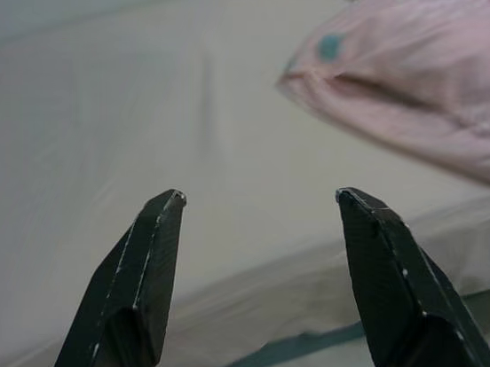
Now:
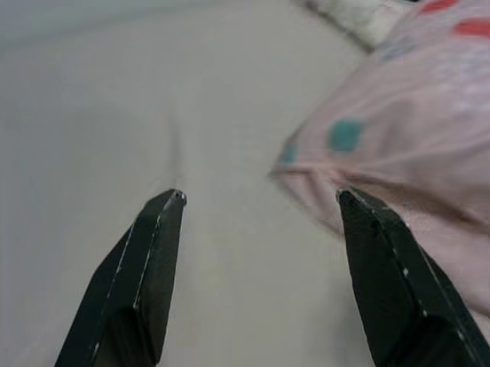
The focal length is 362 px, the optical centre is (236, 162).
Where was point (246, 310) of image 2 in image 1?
[252, 160]
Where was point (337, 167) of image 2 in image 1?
[324, 69]
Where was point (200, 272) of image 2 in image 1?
[221, 141]
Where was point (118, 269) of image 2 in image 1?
on the gripper
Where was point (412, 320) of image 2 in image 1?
on the gripper
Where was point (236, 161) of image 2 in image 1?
[253, 78]
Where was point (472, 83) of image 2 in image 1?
[424, 1]
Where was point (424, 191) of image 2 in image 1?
[387, 82]
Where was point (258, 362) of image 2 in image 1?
[258, 187]
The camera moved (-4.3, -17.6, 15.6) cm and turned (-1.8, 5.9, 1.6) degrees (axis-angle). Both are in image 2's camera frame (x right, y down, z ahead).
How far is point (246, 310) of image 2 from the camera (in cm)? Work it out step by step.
In image 1: (252, 160)
Lens distortion: small
Corrected for the turn = (252, 160) rotated by (1.8, -5.9, -1.6) degrees = (214, 149)
Shift in y = 149 - 310 = -161 px
Pixels from centre = 149 - 162 = -13 px
Depth = (focal length * move down - pixels from centre * move ahead) / shift = (362 * (-17.6) - (-13) * 15.6) / (-161) = (-6371.2 - (-202.8)) / (-161) = -6168.4 / (-161) = 38.3 cm
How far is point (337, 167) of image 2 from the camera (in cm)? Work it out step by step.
In image 1: (324, 69)
Lens distortion: small
Corrected for the turn = (324, 69) rotated by (1.8, -5.9, -1.6) degrees = (283, 57)
Shift in y = 57 - 167 = -110 px
Pixels from centre = 57 - 162 = -105 px
Depth = (focal length * move down - pixels from centre * move ahead) / shift = (362 * (-17.6) - (-105) * 15.6) / (-110) = (-6371.2 - (-1638)) / (-110) = -4733.2 / (-110) = 43.0 cm
